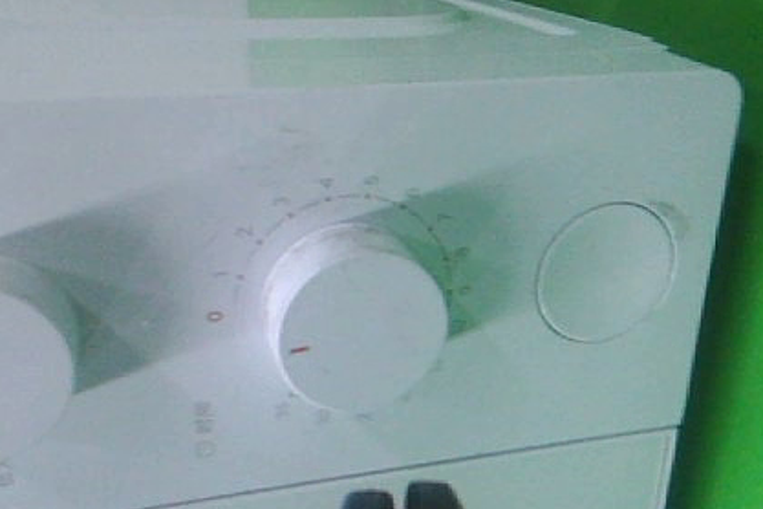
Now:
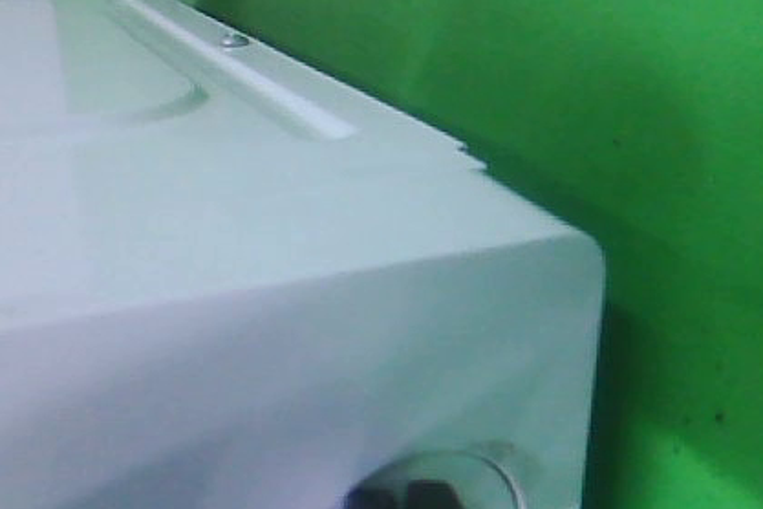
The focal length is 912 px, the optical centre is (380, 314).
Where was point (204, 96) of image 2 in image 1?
[468, 15]
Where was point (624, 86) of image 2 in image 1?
[761, 3]
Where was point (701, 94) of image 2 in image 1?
out of view
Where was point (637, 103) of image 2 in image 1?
out of view
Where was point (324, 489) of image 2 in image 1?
[565, 211]
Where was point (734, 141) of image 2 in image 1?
out of view
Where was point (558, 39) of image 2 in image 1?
out of view
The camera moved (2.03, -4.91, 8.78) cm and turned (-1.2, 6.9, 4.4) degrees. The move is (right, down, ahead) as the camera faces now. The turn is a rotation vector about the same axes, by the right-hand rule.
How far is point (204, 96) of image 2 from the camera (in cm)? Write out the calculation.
Same point in image 1: (468, 15)
Lens distortion: small
With the camera's turn undone = (468, 15) rotated by (1.2, -6.9, -4.4) degrees = (334, -7)
Parallax in x = 334 - 204 = 130 px
Pixels from centre = 334 - 380 = -46 px
Depth = (focal length * move right - pixels from centre * move ahead) / parallax = (912 * 2.03 - (-46) * 8.78) / 130 = (1851.36 - (-403.88)) / 130 = 2255.24 / 130 = 17.3 cm
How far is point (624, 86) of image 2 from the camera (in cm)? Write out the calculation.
Same point in image 1: (761, 3)
Lens distortion: small
With the camera's turn undone = (761, 3) rotated by (1.2, -6.9, -4.4) degrees = (616, -29)
Parallax in y = -29 - 86 = -115 px
Pixels from centre = -29 - 314 = -343 px
Depth = (focal length * move down - pixels from centre * move ahead) / parallax = (912 * (-4.91) - (-343) * 8.78) / (-115) = (-4477.92 - (-3011.54)) / (-115) = -1466.38 / (-115) = 12.8 cm
